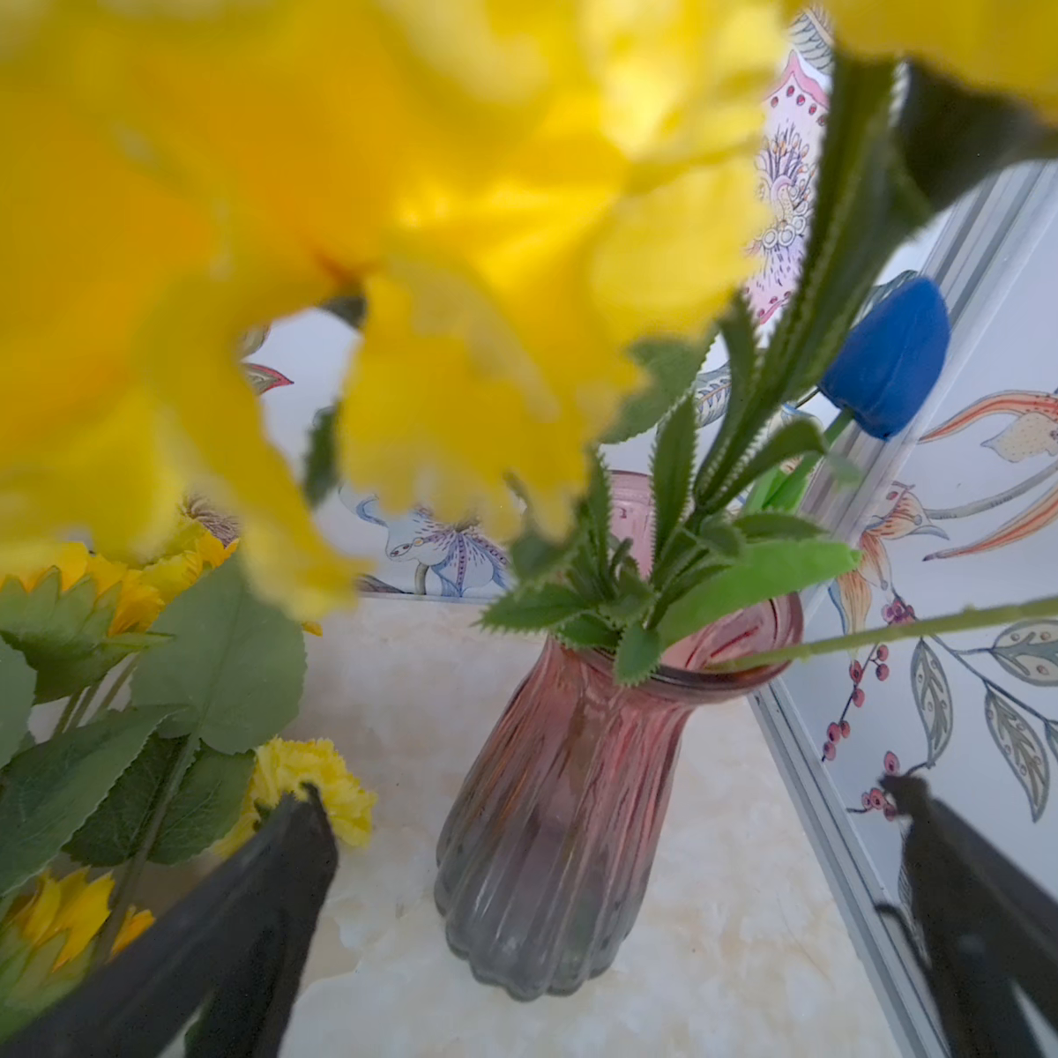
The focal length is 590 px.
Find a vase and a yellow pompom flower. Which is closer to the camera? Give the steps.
Vase: pixel (554, 824), depth ≈ 24.1 cm
Yellow pompom flower: pixel (289, 762), depth ≈ 27.6 cm
Depths: 24.1 < 27.6
Closer: vase
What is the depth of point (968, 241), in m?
0.39
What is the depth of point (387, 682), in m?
0.39
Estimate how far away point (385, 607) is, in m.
0.44
